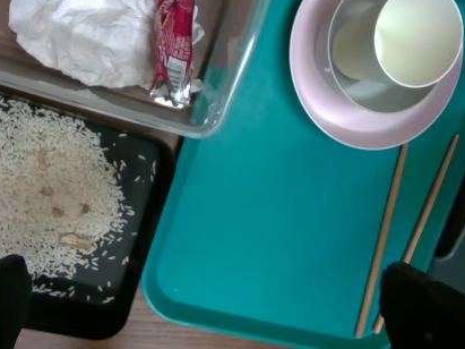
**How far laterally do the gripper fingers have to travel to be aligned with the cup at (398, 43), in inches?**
right: 5.7

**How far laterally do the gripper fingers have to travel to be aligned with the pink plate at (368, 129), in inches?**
right: 6.5

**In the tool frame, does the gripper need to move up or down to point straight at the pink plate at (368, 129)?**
down

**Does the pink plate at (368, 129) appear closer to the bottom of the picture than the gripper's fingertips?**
no

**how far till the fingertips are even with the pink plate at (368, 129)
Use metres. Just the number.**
0.274

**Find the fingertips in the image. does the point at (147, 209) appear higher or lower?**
higher

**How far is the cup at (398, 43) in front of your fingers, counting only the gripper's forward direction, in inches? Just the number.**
8.4

